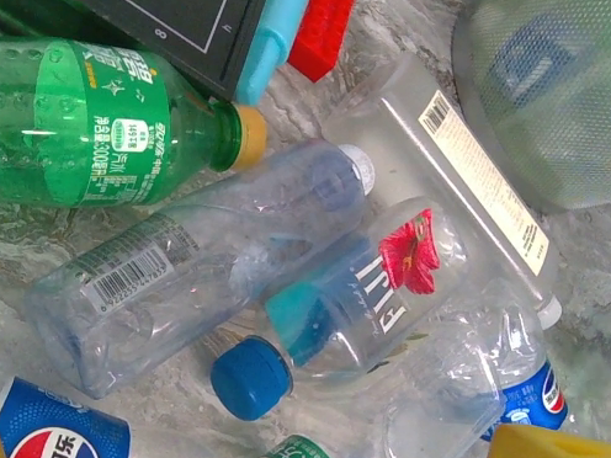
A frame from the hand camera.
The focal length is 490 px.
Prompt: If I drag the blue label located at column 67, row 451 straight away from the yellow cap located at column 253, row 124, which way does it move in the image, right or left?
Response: Left

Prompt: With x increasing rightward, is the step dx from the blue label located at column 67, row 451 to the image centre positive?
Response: Yes

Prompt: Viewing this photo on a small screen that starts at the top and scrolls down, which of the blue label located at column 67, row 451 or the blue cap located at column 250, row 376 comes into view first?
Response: The blue cap

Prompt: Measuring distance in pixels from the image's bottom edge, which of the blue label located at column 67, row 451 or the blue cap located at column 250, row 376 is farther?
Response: The blue cap

